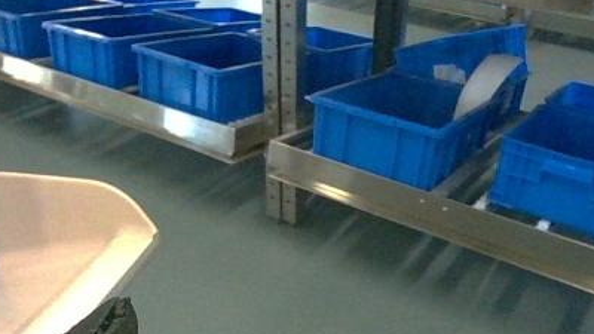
What distance along the pointing axis separates the jaws from the tray @ (18, 266) (inches)? Round it. Tell me briefly.
Answer:
That'd be 6 inches.
Say whether the arm needs to shift left or right to align with the tray @ (18, 266). Tell me briefly.
Answer:
Hmm, left.
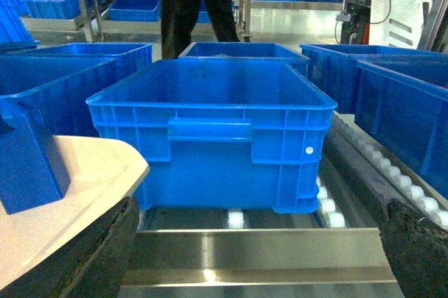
What distance along the pointing axis separates the jaws from the tray @ (57, 195) (inches)? Round it. Tell me briefly.
Answer:
That'd be 5 inches.
Say whether the arm needs to shift left or right to align with the tray @ (57, 195). Tell me briefly.
Answer:
Hmm, left.
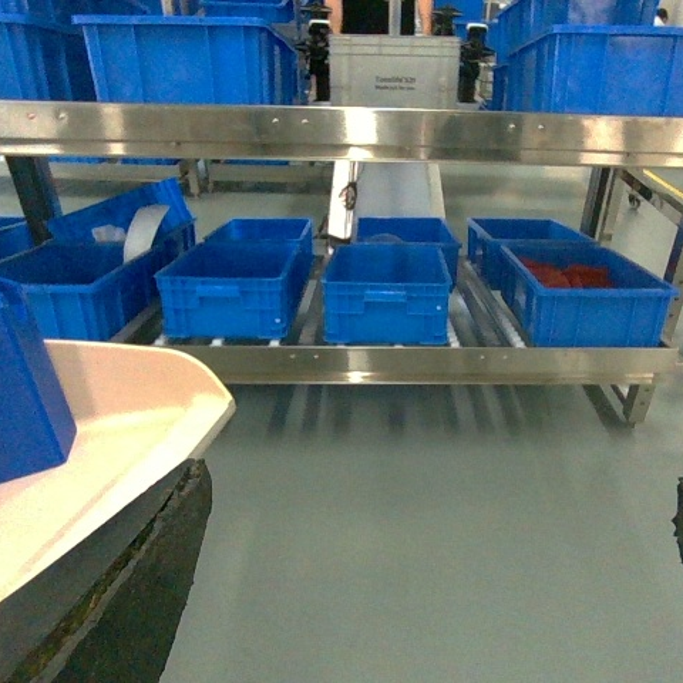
What distance along the pointing axis separates the jaws from the tray @ (110, 413) (inches)? Round it. Tell me briefly.
Answer:
That'd be 7 inches.
Say whether the arm needs to shift left or right to align with the tray @ (110, 413). Tell me briefly.
Answer:
Hmm, left.
